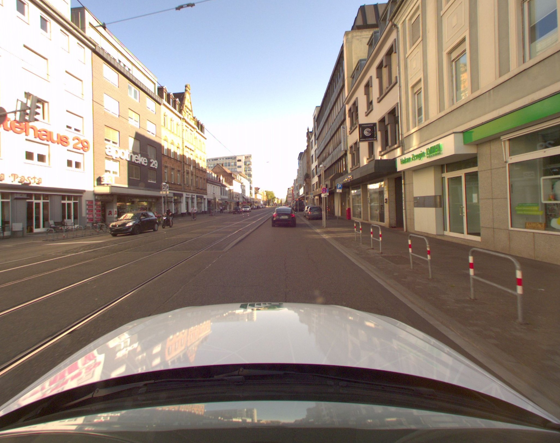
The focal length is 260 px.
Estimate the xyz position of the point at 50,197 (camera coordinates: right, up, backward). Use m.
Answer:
(-16.74, 1.72, -17.72)

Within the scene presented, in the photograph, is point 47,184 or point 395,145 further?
point 47,184

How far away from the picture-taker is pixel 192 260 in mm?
7497

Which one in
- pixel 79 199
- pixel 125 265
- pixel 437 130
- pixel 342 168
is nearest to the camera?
pixel 125 265

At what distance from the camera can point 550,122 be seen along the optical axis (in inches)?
253

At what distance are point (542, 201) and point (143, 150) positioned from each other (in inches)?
1313

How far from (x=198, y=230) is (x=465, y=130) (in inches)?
570

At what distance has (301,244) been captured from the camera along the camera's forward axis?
1098cm

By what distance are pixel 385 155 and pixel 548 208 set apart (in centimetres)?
952

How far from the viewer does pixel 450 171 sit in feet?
37.7

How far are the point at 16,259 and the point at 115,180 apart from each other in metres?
19.3

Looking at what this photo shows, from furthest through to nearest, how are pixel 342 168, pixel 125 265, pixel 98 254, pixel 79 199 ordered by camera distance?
pixel 342 168, pixel 79 199, pixel 98 254, pixel 125 265

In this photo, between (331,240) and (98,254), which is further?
(331,240)

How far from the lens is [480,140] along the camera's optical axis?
8451 millimetres

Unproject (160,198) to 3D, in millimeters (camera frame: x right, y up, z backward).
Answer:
(-15894, 3003, -33454)

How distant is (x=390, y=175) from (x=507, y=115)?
8.80 m

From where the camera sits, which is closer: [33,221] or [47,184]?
[47,184]

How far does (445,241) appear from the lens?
1063 cm

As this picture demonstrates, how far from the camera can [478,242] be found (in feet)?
30.5

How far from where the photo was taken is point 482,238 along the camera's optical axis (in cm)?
898

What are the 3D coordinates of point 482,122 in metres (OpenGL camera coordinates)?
(6.22, 3.05, -8.59)

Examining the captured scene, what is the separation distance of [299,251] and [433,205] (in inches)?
253

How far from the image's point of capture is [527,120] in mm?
6615
